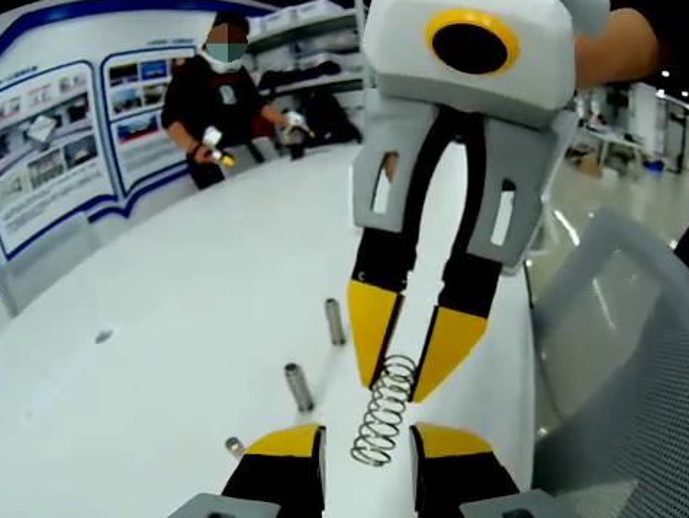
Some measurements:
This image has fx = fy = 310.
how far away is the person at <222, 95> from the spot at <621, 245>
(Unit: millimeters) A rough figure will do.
1596 millimetres
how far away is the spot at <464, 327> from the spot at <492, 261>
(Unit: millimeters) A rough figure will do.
28 millimetres
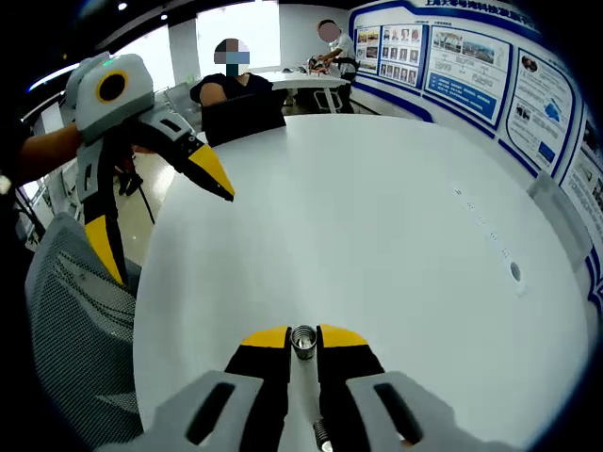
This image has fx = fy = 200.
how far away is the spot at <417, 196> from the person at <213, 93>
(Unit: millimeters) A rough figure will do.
993 millimetres
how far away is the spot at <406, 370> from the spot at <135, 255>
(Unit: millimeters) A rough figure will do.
1768 millimetres
